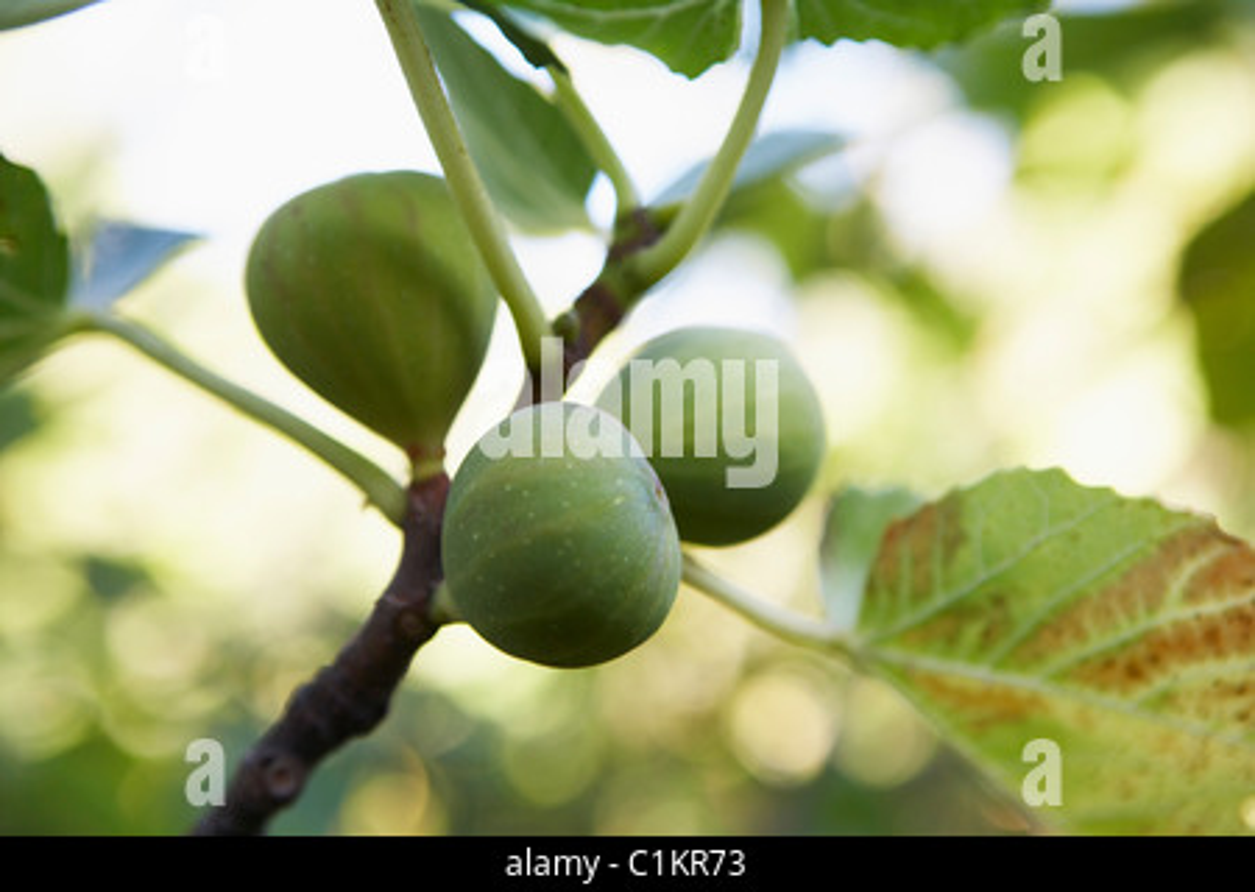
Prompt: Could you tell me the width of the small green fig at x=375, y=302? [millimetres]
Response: 36 millimetres.

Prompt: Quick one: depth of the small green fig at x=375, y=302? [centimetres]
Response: 33.9 centimetres.

